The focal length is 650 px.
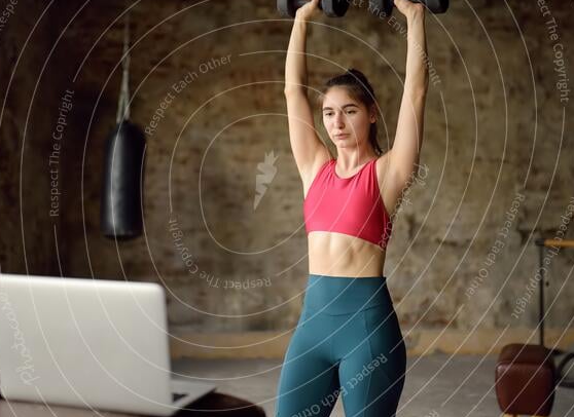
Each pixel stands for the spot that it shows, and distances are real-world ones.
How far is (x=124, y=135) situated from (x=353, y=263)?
8.48ft

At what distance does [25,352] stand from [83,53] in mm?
3702

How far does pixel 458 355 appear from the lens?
4726mm

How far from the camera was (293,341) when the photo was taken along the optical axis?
1601 mm

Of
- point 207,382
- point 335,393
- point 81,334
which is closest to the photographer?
point 81,334

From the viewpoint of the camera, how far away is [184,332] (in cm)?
460

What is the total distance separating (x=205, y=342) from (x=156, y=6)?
2.43 meters

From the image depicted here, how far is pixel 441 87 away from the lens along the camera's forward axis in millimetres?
4840

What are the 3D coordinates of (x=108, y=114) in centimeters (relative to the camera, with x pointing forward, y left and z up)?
(459, 128, 67)

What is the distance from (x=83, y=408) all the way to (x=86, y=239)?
347 cm

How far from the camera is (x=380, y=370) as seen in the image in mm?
1491

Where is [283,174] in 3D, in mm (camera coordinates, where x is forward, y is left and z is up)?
(4729, 28, 251)

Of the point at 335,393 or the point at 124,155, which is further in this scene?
the point at 124,155

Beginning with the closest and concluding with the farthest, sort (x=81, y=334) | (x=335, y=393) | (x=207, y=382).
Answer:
(x=81, y=334), (x=335, y=393), (x=207, y=382)

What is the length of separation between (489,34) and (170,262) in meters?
2.88

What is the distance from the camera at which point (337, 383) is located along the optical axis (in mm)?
1611

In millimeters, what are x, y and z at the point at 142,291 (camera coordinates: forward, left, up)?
(1095, 246, -141)

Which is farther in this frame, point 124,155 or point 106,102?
point 106,102

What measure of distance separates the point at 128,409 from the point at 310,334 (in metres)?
0.50

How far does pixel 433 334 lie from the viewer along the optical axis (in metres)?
4.76

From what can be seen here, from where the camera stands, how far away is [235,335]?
181 inches

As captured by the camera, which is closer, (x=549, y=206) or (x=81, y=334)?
(x=81, y=334)

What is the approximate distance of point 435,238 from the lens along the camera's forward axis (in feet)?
15.8
